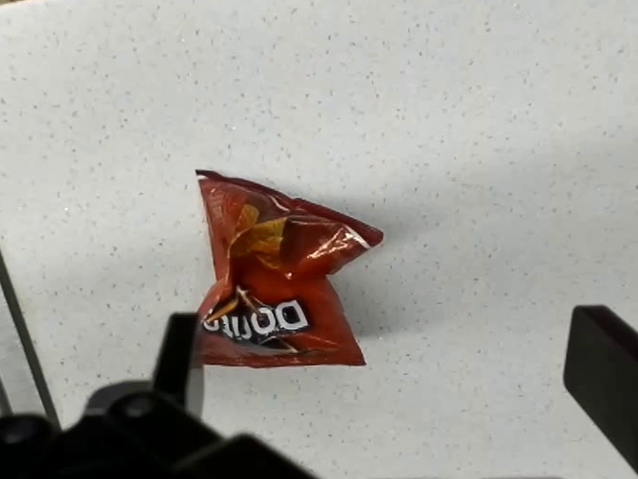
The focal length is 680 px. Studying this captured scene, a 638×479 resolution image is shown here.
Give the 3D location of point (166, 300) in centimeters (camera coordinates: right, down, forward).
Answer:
(-10.9, 4.3, 47.5)

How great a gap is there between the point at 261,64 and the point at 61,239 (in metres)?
0.178

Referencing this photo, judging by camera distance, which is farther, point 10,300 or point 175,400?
point 10,300

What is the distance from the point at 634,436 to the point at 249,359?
30.9 centimetres

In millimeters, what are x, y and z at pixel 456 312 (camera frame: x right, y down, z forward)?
(103, 56, 526)

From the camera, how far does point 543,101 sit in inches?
19.73

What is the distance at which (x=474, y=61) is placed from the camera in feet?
1.588

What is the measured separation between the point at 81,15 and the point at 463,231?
301 mm

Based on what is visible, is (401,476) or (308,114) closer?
(308,114)

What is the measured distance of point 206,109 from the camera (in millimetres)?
452

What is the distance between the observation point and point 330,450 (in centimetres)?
53.3

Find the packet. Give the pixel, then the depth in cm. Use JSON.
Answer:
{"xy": [279, 274], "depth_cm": 43.1}

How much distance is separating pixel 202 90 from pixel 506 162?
221 millimetres

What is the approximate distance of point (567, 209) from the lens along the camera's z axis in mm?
525

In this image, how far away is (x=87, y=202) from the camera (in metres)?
0.448

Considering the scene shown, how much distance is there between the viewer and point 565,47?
496 millimetres

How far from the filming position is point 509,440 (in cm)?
56.4

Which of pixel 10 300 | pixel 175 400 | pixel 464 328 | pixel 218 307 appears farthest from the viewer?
pixel 464 328
